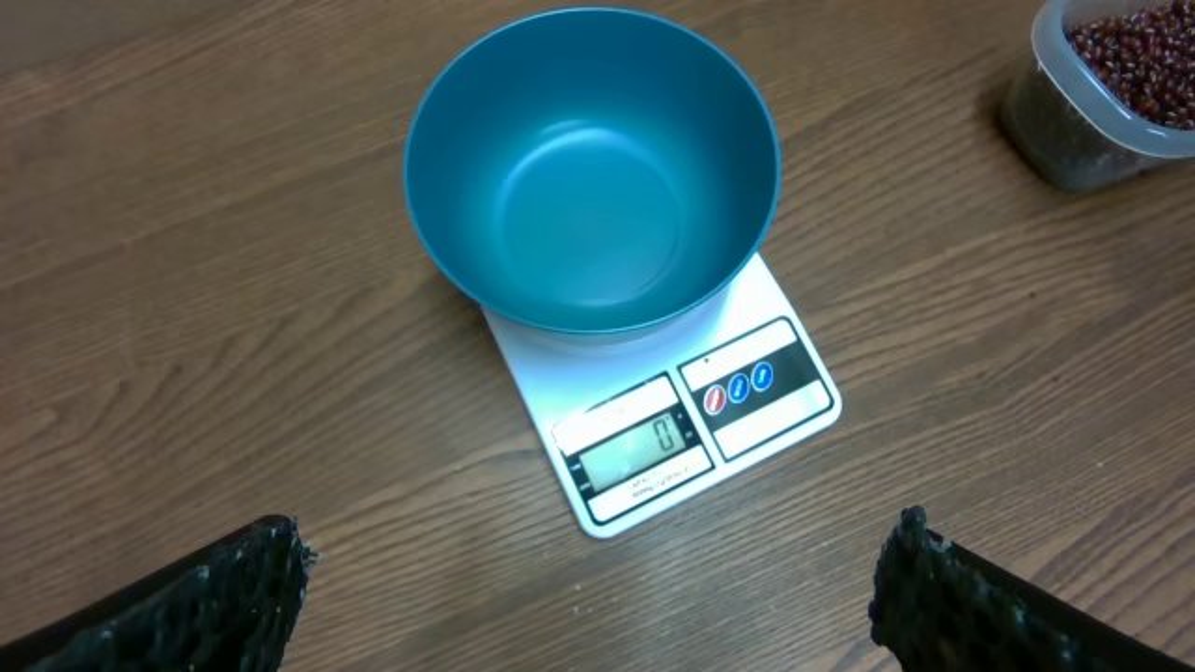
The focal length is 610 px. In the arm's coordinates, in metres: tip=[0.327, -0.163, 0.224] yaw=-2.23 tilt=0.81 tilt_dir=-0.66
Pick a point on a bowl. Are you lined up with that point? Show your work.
Bowl: at (590, 172)
Where the gripper would land if lowered vertically: (595, 559)
Error right in the picture ≈ -0.004 m
Error up in the picture ≈ 0.202 m
Picture right, in the arm's axes = (cos(yaw), sin(yaw)) = (cos(-2.23), sin(-2.23)) = (-0.612, -0.790)
Picture up, in the arm's axes = (-sin(yaw), cos(yaw)) = (0.790, -0.612)
Move = error right * picture right + error up * picture up = -0.004 * (-0.612, -0.790) + 0.202 * (0.790, -0.612) = (0.162, -0.120) m
Goal = tip + move = (0.327, -0.163) + (0.162, -0.120) = (0.489, -0.283) m
Length of the move = sqrt(0.162^2 + (-0.120)^2) = 0.202 m
Lined up (within 0.02 m)? 0.202 >= 0.02, so no
